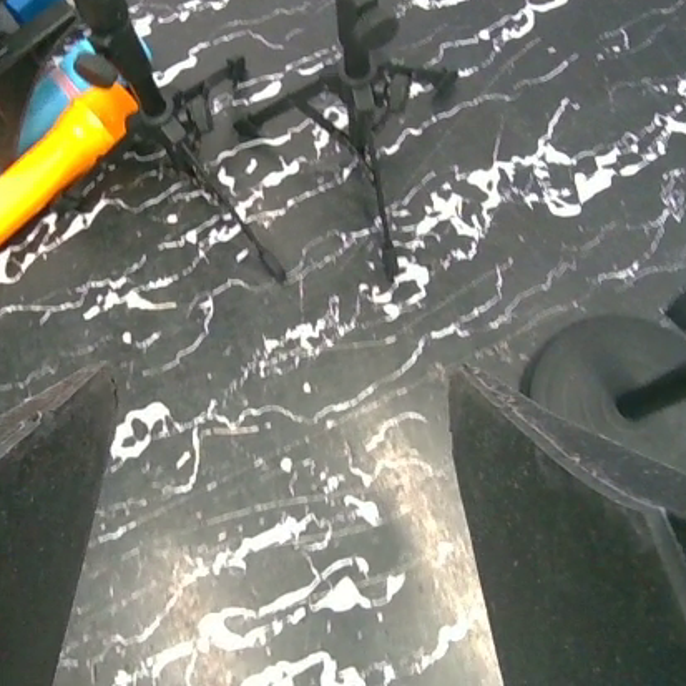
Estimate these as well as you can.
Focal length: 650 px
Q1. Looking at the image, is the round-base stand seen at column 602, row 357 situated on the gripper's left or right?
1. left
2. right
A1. 2

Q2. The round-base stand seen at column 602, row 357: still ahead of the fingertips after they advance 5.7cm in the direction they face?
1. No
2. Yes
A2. 2

